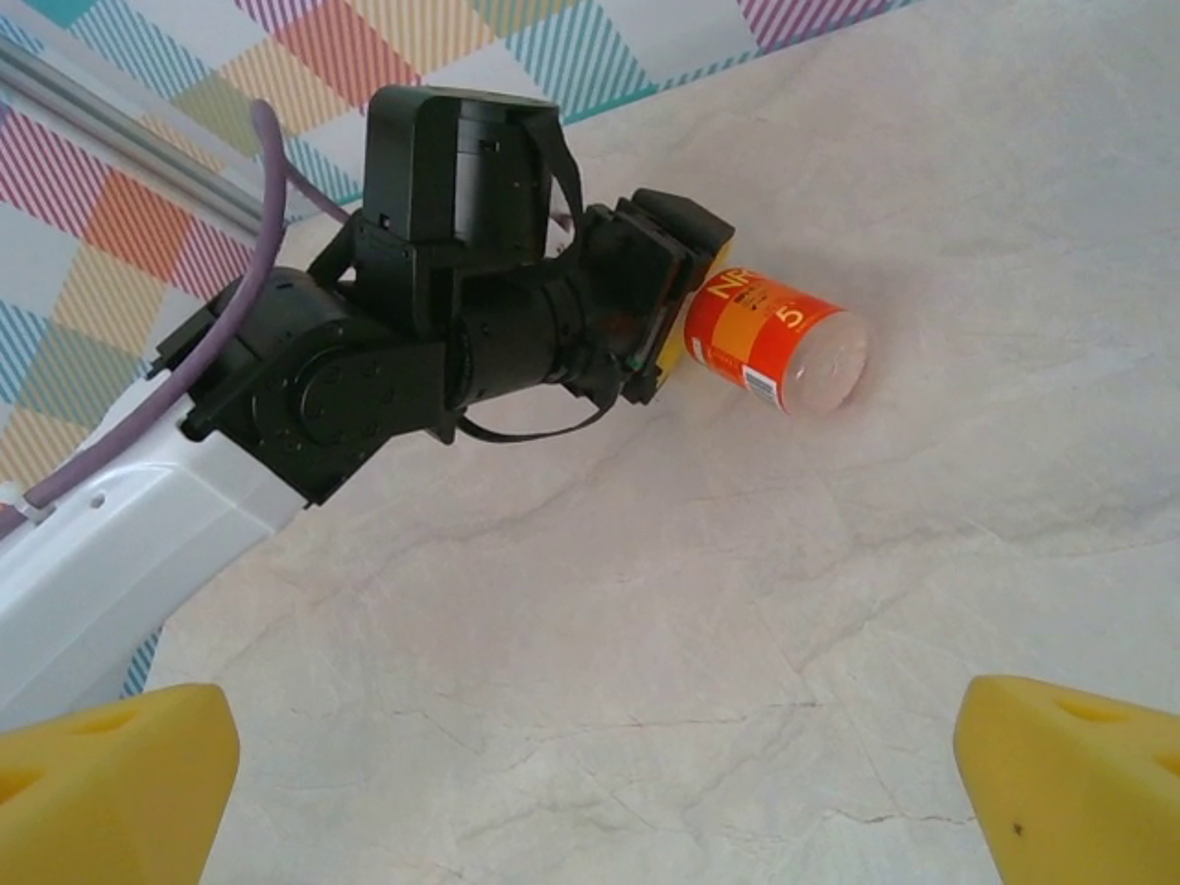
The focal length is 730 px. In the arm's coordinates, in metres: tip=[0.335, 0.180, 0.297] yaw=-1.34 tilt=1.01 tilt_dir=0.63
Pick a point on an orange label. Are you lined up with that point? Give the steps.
Orange label: pixel (747, 321)
Spot straight below the gripper: (939, 762)
Gap right in the picture ≈ -0.038 m
Gap up in the picture ≈ 0.201 m
Picture right, in the arm's axes = (cos(yaw), sin(yaw)) = (cos(-1.34), sin(-1.34)) = (0.229, -0.973)
Picture up, in the arm's axes = (-sin(yaw), cos(yaw)) = (0.973, 0.229)
Move = gap right * picture right + gap up * picture up = -0.038 * (0.229, -0.973) + 0.201 * (0.973, 0.229) = (0.187, 0.083) m
New position = tip + move = (0.335, 0.180) + (0.187, 0.083) = (0.522, 0.263) m
Length of the move = sqrt(0.187^2 + 0.083^2) = 0.205 m
Lined up (within 0.02 m)? 0.205 >= 0.02, so no
